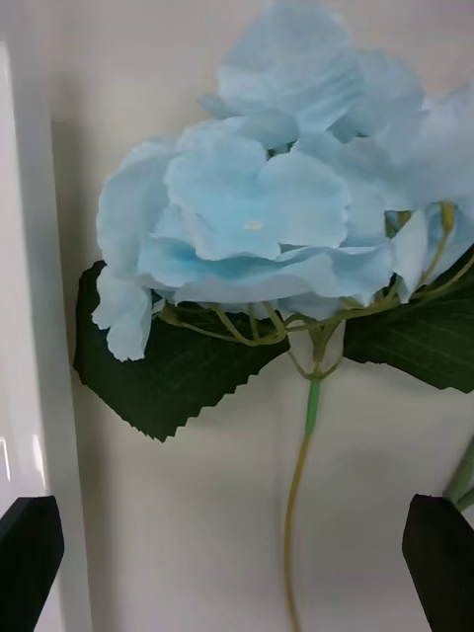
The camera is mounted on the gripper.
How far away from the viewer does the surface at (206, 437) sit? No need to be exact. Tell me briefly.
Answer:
Approximately 0.19 meters.
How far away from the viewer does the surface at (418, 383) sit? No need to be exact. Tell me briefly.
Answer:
Approximately 0.19 meters.
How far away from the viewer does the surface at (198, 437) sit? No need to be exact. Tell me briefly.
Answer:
Approximately 0.19 meters.
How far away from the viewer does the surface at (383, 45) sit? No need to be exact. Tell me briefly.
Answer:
Approximately 0.16 meters.
